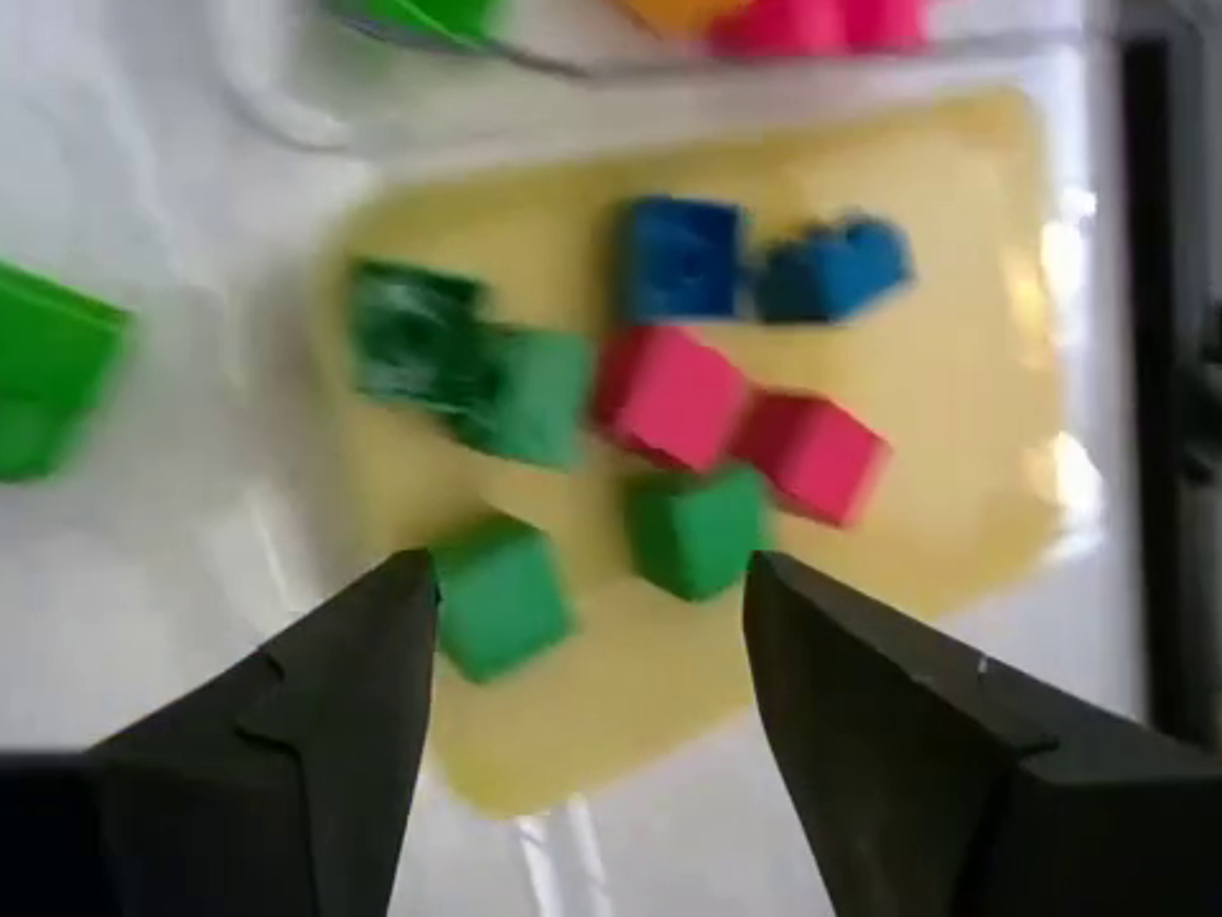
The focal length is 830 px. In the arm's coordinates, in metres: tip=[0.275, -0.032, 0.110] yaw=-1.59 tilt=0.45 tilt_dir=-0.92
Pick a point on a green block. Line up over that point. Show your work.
Green block: pixel (698, 518)
Spot straight below the gripper: (388, 492)
Error right in the picture ~ 0.080 m
Error up in the picture ~ -0.006 m
Picture right, in the arm's axes = (cos(yaw), sin(yaw)) = (cos(-1.59), sin(-1.59)) = (-0.019, -1.000)
Picture up, in the arm's axes = (-sin(yaw), cos(yaw)) = (1.000, -0.019)
Move = error right * picture right + error up * picture up = 0.080 * (-0.019, -1.000) + (-0.006) * (1.000, -0.019) = (-0.008, -0.080) m
Target = tip + move = (0.275, -0.032) + (-0.008, -0.080) = (0.267, -0.112) m
Distance to move = sqrt((-0.008)**2 + (-0.080)**2) = 0.080 m
Already lined up (within 0.02 m)? 0.080 >= 0.02, so no
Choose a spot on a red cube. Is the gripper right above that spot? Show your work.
Red cube: pixel (670, 393)
Spot straight below the gripper: (388, 492)
Error right in the picture ~ 0.070 m
Error up in the picture ~ 0.027 m
Picture right, in the arm's axes = (cos(yaw), sin(yaw)) = (cos(-1.59), sin(-1.59)) = (-0.019, -1.000)
Picture up, in the arm's axes = (-sin(yaw), cos(yaw)) = (1.000, -0.019)
Move = error right * picture right + error up * picture up = 0.070 * (-0.019, -1.000) + 0.027 * (1.000, -0.019) = (0.026, -0.071) m
Target = tip + move = (0.275, -0.032) + (0.026, -0.071) = (0.301, -0.103) m
Distance to move = sqrt(0.026**2 + (-0.071)**2) = 0.076 m
Lined up (within 0.02 m)? 0.076 >= 0.02, so no
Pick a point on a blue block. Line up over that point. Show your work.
Blue block: pixel (681, 233)
Spot straight below the gripper: (388, 492)
Error right in the picture ~ 0.079 m
Error up in the picture ~ 0.072 m
Picture right, in the arm's axes = (cos(yaw), sin(yaw)) = (cos(-1.59), sin(-1.59)) = (-0.019, -1.000)
Picture up, in the arm's axes = (-sin(yaw), cos(yaw)) = (1.000, -0.019)
Move = error right * picture right + error up * picture up = 0.079 * (-0.019, -1.000) + 0.072 * (1.000, -0.019) = (0.070, -0.080) m
Target = tip + move = (0.275, -0.032) + (0.070, -0.080) = (0.345, -0.112) m
Distance to move = sqrt(0.070**2 + (-0.080)**2) = 0.106 m
Already lined up (within 0.02 m)? 0.106 >= 0.02, so no
